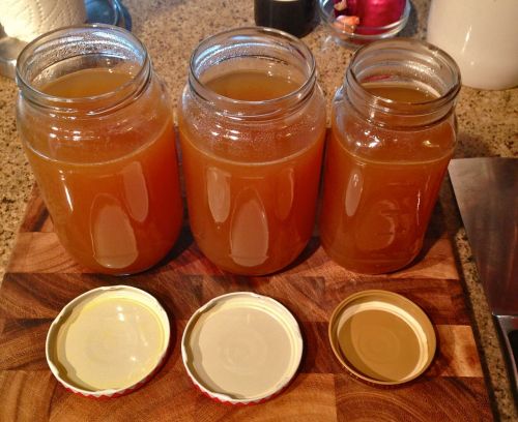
(1) From the camera's point of view, is the glass mason jar located at [102, 145] more than 100 centimetres away?
Solution: No.
(2) Give me the depth of the jar mouth located at [79, 55].
Solution: 57 centimetres.
(3) How far off is point [203, 320] from whoever took this picture?
Solution: 58 centimetres.
(4) the depth at the small glass jar located at [252, 149]?
Solution: 52 centimetres.
(5) Give the depth of the gold metal lid located at [381, 337] relative to the camera.
Solution: 57 centimetres.
(6) How far does the cream colored jar lid located at [108, 340] lie from the point of view of this shot?
Solution: 56 centimetres.
